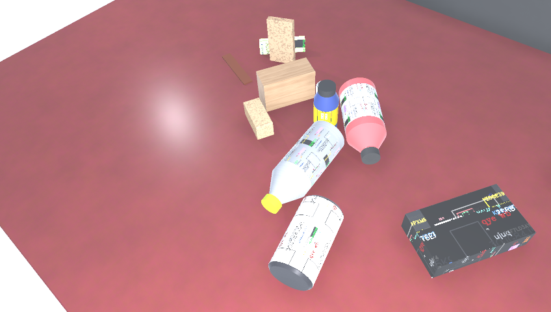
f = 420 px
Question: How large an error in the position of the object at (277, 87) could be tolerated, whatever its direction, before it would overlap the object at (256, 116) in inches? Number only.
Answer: 0.3

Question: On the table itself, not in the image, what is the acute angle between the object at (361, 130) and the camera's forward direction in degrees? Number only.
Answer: 3

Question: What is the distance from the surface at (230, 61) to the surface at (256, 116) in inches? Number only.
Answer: 8.2

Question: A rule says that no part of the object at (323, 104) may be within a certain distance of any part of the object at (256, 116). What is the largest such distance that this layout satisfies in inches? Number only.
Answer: 2.9

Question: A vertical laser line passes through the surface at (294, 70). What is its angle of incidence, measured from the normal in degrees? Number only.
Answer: 0

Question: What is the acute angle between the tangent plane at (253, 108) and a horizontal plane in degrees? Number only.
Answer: 0

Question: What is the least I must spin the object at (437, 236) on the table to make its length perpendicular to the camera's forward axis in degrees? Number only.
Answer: 18

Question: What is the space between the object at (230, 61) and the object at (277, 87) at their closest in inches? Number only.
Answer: 1.9

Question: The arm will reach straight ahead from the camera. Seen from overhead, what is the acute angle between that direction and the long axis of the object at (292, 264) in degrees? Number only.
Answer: 31

